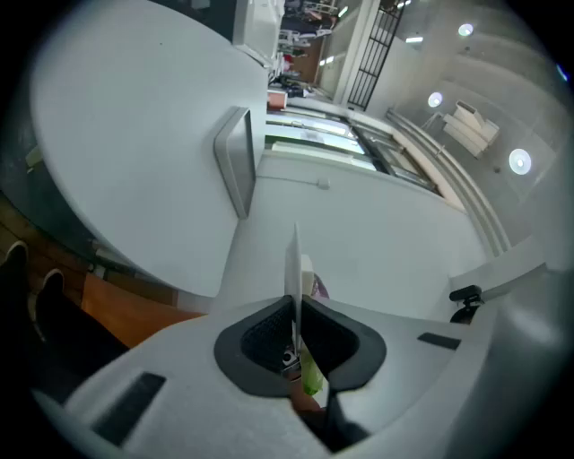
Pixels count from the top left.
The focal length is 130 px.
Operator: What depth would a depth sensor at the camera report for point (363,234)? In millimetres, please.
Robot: 840 mm
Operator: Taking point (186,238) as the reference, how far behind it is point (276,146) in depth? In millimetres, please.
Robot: 1440 mm
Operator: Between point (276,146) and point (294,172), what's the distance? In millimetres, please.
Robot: 980 mm
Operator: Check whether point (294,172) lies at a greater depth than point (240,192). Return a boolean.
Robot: true
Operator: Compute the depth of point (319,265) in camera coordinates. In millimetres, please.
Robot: 704 mm
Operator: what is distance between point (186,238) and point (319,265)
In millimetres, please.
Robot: 618 mm
